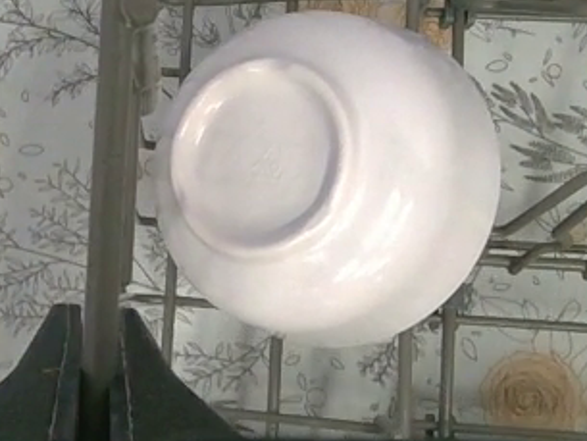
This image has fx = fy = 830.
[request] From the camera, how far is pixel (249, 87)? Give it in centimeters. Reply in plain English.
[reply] The distance between the lens and pixel (249, 87) is 20.7 cm.
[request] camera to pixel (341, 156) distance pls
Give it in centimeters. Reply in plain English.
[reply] In this image, the depth of pixel (341, 156) is roughly 20.1 cm.
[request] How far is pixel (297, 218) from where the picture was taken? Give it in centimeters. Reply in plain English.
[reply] The camera is separated from pixel (297, 218) by 20.2 cm.
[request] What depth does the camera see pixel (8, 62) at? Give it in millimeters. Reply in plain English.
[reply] The range from the camera to pixel (8, 62) is 346 mm.
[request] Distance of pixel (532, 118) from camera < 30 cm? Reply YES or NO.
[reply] NO
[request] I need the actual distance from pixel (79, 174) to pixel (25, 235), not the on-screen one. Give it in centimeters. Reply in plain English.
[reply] Between pixel (79, 174) and pixel (25, 235), the distance is 3.5 cm.
